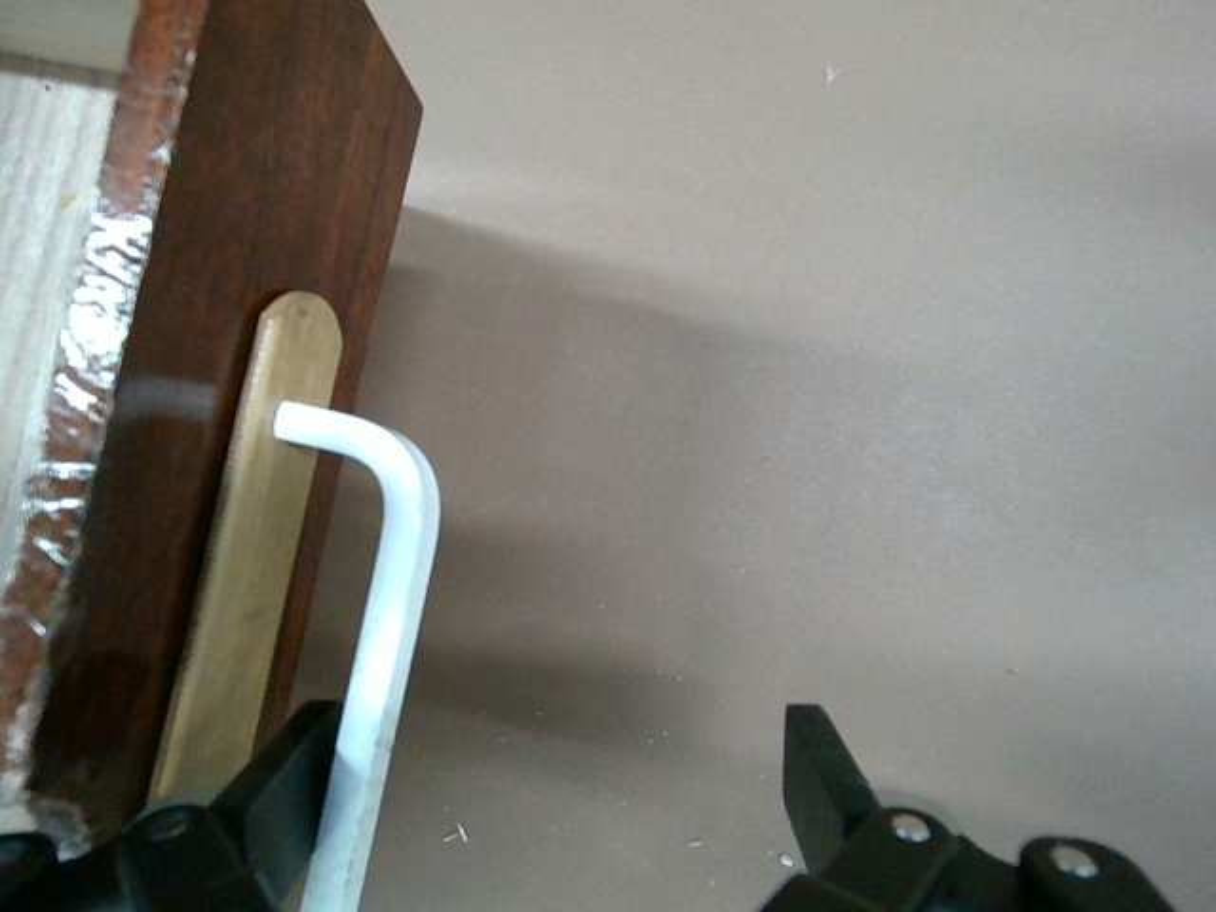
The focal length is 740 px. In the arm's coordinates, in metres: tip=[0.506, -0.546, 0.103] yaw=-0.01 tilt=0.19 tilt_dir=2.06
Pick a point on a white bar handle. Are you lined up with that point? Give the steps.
White bar handle: at (403, 474)
Spot straight below the gripper: (616, 654)
Gap right in the picture: about -0.023 m
Gap up in the picture: about 0.058 m
Picture right, in the arm's axes = (cos(yaw), sin(yaw)) = (cos(-0.01), sin(-0.01)) = (1.000, -0.010)
Picture up, in the arm's axes = (-sin(yaw), cos(yaw)) = (0.010, 1.000)
Move = gap right * picture right + gap up * picture up = -0.023 * (1.000, -0.010) + 0.058 * (0.010, 1.000) = (-0.022, 0.058) m
Target = tip + move = (0.506, -0.546) + (-0.022, 0.058) = (0.484, -0.488) m
Length of the move = sqrt((-0.022)^2 + 0.058^2) = 0.062 m
Lined up (within 0.02 m)? 0.062 >= 0.02, so no
